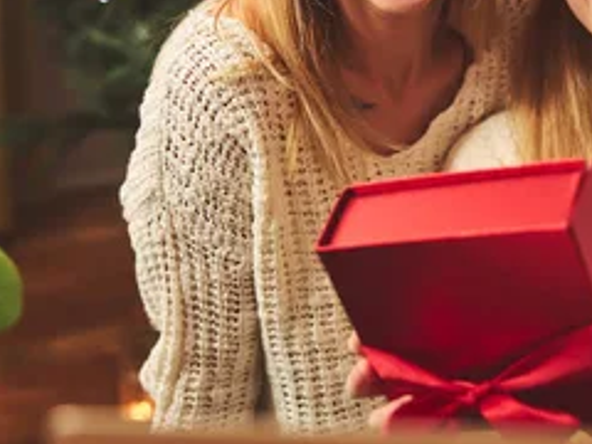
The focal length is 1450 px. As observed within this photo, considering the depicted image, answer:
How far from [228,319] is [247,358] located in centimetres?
5

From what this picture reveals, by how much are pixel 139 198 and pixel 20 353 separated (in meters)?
1.67

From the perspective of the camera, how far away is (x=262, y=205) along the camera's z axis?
1.27 m

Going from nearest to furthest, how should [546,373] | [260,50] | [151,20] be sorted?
1. [546,373]
2. [260,50]
3. [151,20]

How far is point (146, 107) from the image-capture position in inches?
52.8

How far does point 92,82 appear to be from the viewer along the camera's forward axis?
8.94ft

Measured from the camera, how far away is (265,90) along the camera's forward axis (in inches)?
49.7

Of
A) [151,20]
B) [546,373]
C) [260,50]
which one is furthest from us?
[151,20]

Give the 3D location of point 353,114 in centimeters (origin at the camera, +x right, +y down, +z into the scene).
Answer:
(5, -10, 131)

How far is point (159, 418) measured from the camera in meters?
1.36

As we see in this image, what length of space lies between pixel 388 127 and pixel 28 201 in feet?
8.55

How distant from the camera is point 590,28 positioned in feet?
3.88

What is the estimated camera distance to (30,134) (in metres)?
2.96

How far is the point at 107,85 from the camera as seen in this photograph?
2529 mm

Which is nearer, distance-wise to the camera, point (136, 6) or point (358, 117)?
point (358, 117)

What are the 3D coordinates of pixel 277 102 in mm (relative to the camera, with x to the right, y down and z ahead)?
(-16, -105, 1271)

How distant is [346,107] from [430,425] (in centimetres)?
54

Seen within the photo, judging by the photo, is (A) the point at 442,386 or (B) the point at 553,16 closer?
(A) the point at 442,386

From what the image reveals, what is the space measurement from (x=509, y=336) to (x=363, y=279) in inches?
3.5

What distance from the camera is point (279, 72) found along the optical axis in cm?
127

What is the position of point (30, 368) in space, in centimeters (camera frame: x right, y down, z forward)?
(-50, 28, 284)

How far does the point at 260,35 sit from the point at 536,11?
0.83 feet

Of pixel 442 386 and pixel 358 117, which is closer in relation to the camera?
pixel 442 386
